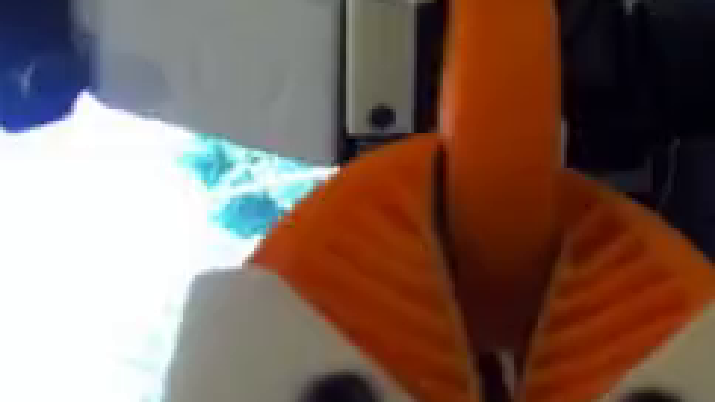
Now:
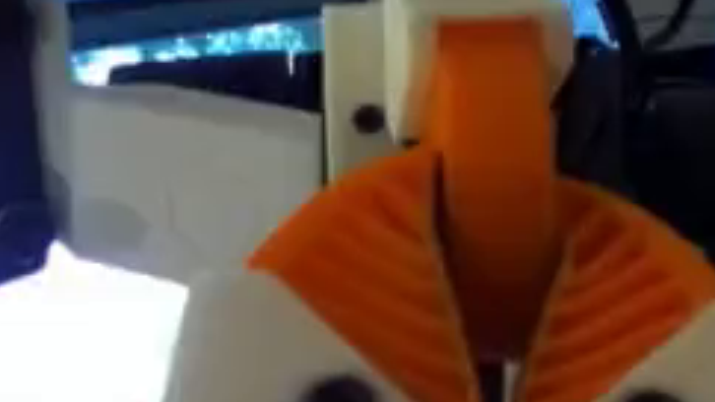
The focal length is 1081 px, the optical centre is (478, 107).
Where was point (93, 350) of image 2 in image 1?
[61, 334]
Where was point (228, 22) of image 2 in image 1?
hidden
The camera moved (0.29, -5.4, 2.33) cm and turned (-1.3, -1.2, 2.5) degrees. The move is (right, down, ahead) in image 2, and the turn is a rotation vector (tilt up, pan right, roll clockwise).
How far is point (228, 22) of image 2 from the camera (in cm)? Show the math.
Same point in image 1: hidden, so can't triangulate
Depth by eye: about 326.2 cm
